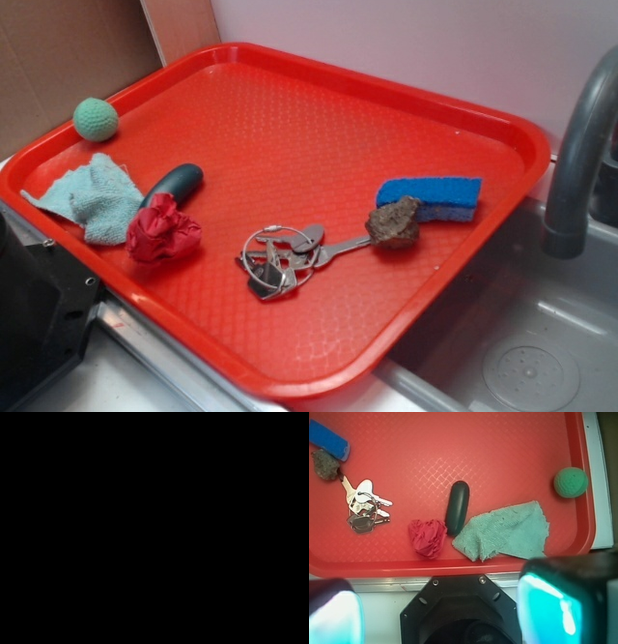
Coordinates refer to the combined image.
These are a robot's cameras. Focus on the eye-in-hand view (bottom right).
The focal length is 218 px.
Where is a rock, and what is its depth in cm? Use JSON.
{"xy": [326, 464], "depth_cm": 26.9}
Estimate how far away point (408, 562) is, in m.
0.281
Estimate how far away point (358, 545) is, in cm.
28.4
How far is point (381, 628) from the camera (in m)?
0.277
